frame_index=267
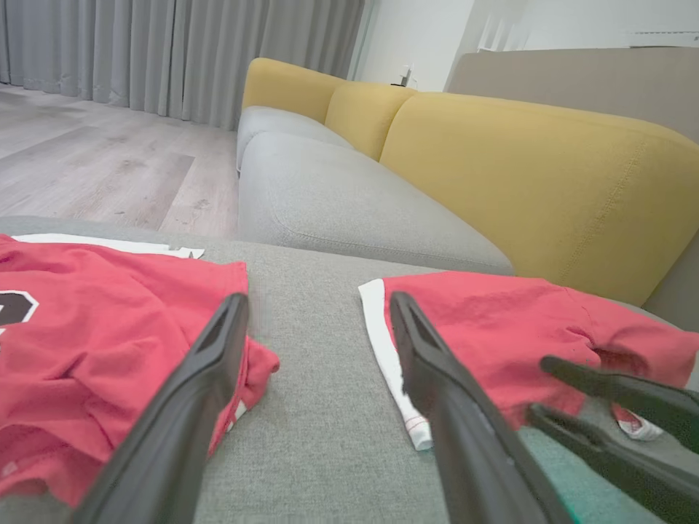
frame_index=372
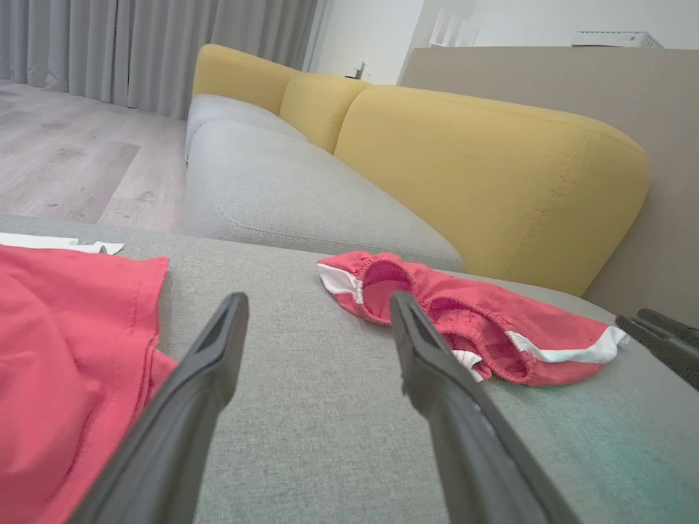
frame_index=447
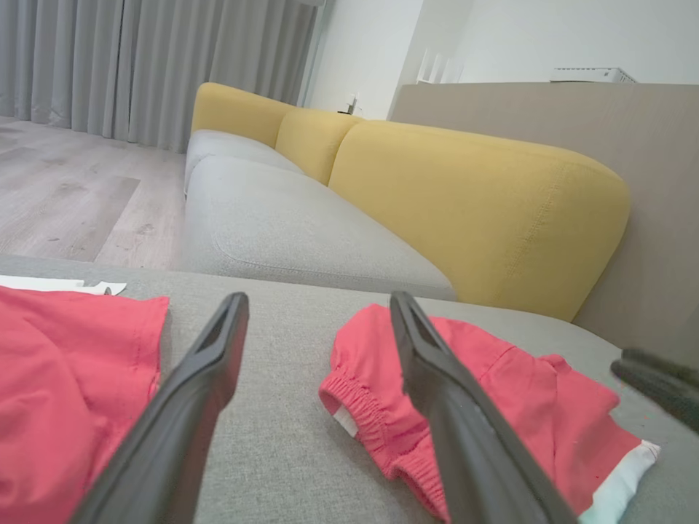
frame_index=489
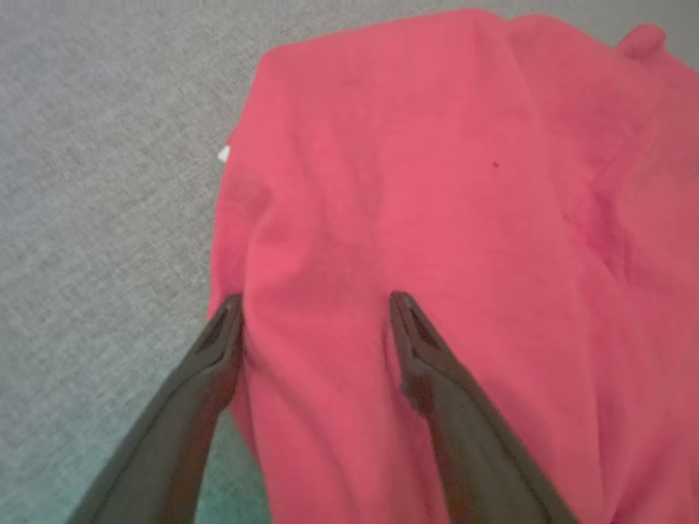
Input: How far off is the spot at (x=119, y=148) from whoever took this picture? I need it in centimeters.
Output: 11.0 cm
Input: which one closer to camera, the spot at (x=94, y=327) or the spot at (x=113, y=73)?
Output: the spot at (x=94, y=327)
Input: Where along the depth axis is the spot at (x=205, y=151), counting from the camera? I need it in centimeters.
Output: 12.1 cm
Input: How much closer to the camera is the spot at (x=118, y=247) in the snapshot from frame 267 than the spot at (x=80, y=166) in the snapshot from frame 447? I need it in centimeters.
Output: 159.7 cm
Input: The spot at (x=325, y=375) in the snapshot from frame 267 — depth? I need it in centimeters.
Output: 24.4 cm
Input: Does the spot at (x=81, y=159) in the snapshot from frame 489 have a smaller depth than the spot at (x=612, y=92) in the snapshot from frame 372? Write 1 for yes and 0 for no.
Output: 1
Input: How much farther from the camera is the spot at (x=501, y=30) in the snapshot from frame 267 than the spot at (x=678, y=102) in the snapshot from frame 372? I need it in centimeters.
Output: 92.8 cm
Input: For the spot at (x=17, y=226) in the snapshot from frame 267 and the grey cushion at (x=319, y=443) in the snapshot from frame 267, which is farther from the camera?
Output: the spot at (x=17, y=226) in the snapshot from frame 267
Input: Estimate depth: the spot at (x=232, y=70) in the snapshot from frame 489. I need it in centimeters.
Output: 13.6 cm
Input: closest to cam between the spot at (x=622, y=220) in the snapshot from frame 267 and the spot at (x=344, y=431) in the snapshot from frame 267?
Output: the spot at (x=344, y=431) in the snapshot from frame 267
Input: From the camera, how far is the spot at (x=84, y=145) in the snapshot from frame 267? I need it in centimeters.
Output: 174.2 cm
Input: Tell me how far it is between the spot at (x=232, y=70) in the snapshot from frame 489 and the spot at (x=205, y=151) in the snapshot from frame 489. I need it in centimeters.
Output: 3.9 cm
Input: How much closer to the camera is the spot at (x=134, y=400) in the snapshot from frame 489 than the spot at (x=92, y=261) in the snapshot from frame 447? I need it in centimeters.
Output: 94.0 cm
